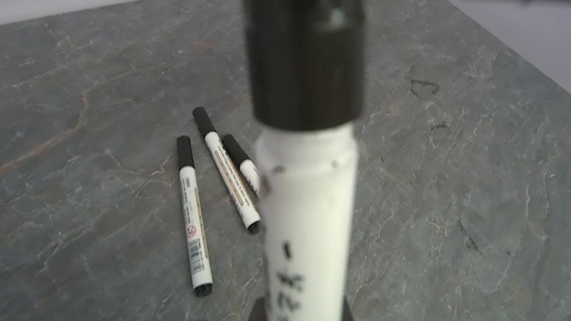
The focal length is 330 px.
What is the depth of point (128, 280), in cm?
24.9
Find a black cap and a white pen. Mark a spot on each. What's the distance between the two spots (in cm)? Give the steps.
Black cap: at (184, 147), depth ≈ 31.2 cm
White pen: at (213, 141), depth ≈ 32.2 cm
Difference across the image ≈ 2.6 cm
Depth difference = 32.2 - 31.2 = 1.0 cm
Straight-line distance = √(difference across the image² + depth difference²) = √(2.6² + 1.0²) = 2.8 cm
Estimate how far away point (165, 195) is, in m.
0.293
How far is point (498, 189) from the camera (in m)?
0.369
